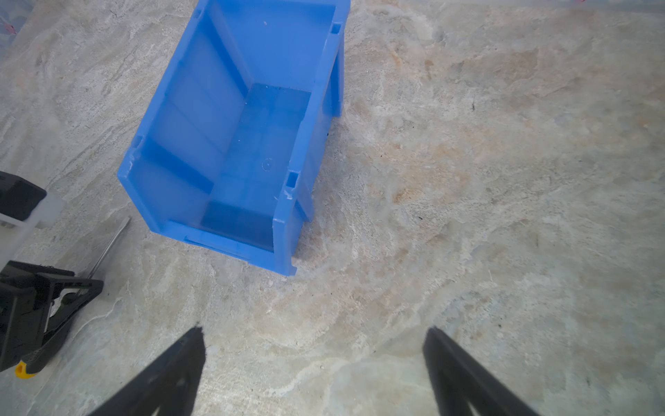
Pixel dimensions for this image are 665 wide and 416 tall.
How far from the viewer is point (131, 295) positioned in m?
0.283

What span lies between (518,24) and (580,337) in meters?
0.356

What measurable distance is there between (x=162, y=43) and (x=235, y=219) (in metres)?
0.323

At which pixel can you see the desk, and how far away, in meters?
(467, 180), 0.270 meters

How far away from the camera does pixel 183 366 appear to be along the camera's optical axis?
3.09 inches

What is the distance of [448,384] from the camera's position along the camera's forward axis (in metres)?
0.082

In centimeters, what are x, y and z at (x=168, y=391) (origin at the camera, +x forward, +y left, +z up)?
(7.2, 4.7, -5.3)

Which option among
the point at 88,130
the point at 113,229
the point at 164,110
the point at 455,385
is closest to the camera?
the point at 455,385

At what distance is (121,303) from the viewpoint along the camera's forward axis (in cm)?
28.2

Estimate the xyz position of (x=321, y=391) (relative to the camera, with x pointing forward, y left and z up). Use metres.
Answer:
(0.236, 0.000, -0.173)

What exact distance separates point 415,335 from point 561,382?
13.1 cm

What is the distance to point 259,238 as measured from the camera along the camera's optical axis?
280mm

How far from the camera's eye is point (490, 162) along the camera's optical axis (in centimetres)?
27.2

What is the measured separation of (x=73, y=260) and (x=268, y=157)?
28.4cm

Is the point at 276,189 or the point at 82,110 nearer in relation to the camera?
the point at 276,189

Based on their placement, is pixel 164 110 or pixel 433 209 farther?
pixel 433 209

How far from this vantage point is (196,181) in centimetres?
27.1

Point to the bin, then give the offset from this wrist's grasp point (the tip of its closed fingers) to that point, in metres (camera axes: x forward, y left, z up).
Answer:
[312,118], offset (0.092, 0.008, 0.118)

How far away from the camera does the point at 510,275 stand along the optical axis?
0.241 metres
